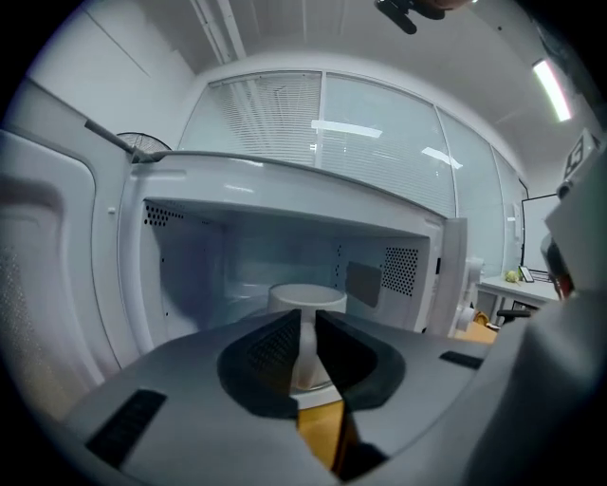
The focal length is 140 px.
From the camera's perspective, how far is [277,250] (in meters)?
0.36

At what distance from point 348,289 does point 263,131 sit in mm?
1023

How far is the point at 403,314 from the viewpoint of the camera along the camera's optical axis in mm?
165

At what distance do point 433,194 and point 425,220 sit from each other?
104.1 cm

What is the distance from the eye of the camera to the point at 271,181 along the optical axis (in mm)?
89

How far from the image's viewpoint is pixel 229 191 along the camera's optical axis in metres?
0.08

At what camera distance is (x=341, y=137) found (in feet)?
2.53

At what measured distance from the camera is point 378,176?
2.532ft

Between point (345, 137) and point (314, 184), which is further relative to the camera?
point (345, 137)

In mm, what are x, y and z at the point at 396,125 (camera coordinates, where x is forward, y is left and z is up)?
(772, -676, 863)

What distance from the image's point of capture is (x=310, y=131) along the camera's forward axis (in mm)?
776

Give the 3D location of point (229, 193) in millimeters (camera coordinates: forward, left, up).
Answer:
(83, 48, 32)

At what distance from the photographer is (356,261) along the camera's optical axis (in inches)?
11.48

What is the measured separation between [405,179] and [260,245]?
962mm

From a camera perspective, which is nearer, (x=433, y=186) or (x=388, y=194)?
(x=388, y=194)

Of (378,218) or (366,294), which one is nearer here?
(378,218)

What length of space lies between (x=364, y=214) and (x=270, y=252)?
11.31 inches

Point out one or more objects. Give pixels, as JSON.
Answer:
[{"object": "white cup", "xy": [306, 296]}]
